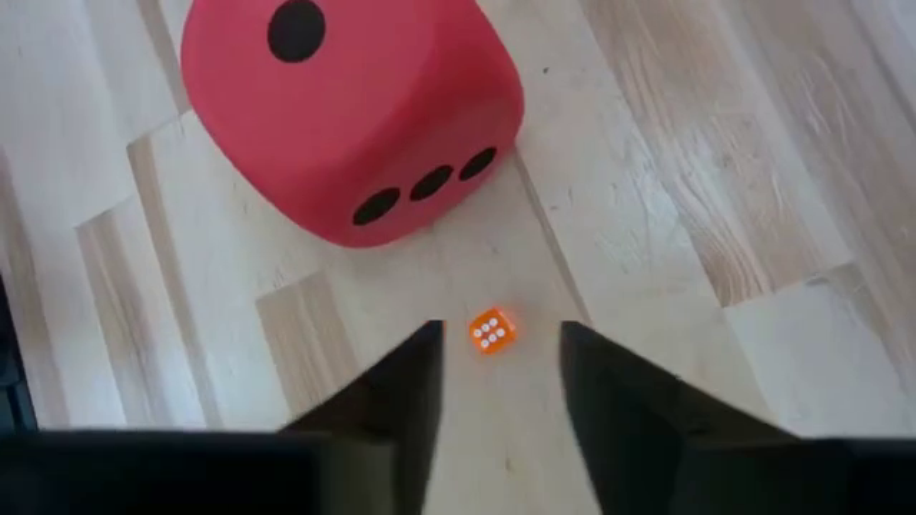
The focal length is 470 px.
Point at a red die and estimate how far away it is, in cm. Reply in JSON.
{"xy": [354, 93], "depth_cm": 11.4}
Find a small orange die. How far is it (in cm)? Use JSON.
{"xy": [491, 328], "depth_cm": 17.7}
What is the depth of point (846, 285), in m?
0.154
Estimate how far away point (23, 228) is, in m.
0.245
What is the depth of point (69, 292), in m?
0.235
